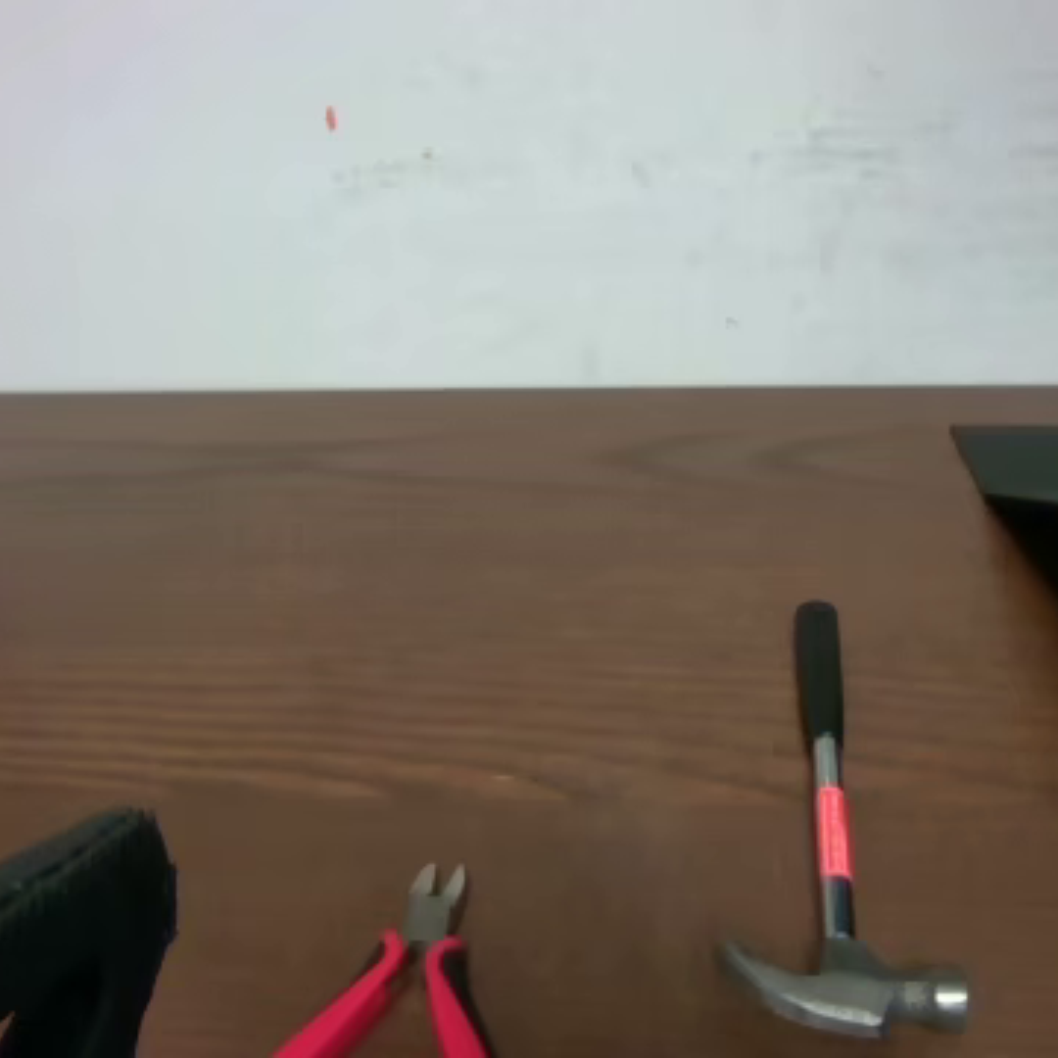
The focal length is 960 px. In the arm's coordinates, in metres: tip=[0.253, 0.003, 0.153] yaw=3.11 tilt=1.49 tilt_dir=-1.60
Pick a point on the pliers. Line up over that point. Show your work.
Pliers: pixel (445, 980)
Going straight down, the gripper lands: below the image
Error right in the image ≈ -0.054 m
Error up in the image ≈ 0.090 m
Image right, in the arm's axes = (cos(yaw), sin(yaw)) = (cos(3.11), sin(3.11)) = (-1.000, 0.032)
Image up, in the arm's axes = (-sin(yaw), cos(yaw)) = (-0.032, -1.000)
Move = error right × image right + error up × image up = -0.054 × (-1.000, 0.032) + 0.090 × (-0.032, -1.000) = (0.051, -0.092) m
Target = tip + move = (0.253, 0.003) + (0.051, -0.092) = (0.304, -0.089) m
Distance to move = √(0.051² + (-0.092)²) = 0.105 m
Already lined up (within 0.02 m)? 0.105 ≥ 0.02, so no
